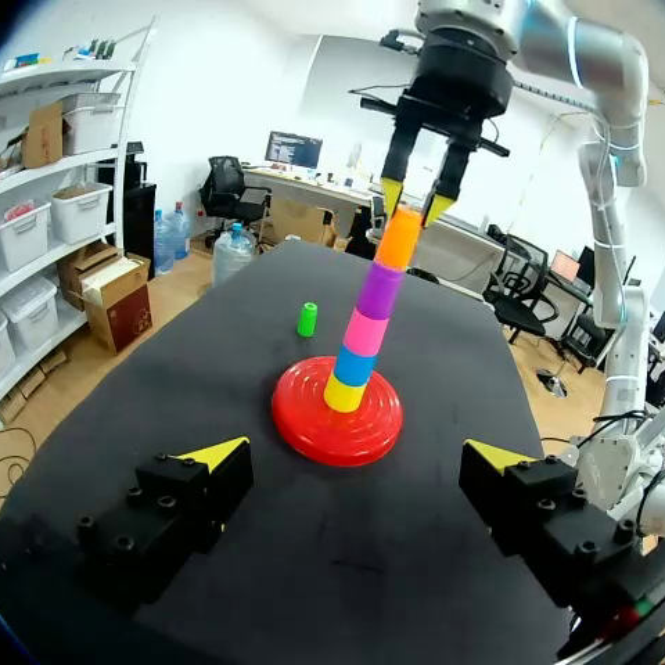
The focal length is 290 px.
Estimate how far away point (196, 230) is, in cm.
277.2
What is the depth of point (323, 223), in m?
2.19
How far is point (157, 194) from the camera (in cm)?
194.7
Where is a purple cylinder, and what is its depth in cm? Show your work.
Pixel: (378, 294)
Opposite edges: (370, 318), (387, 268)
Size in the image = √((387 - 370)² + (318 - 268)²) = 53 px
Actual size ≈ 5.1 cm
Distance = focal length · actual size / size in the image = 290 · 5.1 / 53 = 27.9 cm
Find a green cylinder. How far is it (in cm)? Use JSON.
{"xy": [311, 311], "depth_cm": 47.6}
